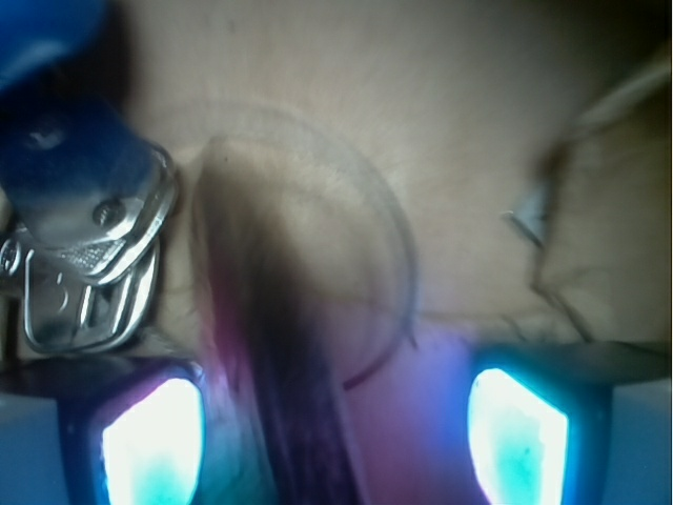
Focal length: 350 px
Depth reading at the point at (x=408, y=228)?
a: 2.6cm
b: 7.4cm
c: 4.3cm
b: 7.4cm
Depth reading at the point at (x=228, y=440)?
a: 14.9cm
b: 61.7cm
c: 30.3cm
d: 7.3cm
d: 7.3cm
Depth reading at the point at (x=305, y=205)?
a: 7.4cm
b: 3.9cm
a: 7.4cm
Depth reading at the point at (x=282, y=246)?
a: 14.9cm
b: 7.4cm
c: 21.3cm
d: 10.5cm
b: 7.4cm
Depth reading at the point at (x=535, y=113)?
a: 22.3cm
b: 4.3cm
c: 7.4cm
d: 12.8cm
c: 7.4cm
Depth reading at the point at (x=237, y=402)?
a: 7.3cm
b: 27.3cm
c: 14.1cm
a: 7.3cm
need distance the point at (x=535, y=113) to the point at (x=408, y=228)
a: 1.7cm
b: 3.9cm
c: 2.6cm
b: 3.9cm
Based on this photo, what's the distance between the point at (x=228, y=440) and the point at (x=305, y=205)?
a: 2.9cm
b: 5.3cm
b: 5.3cm
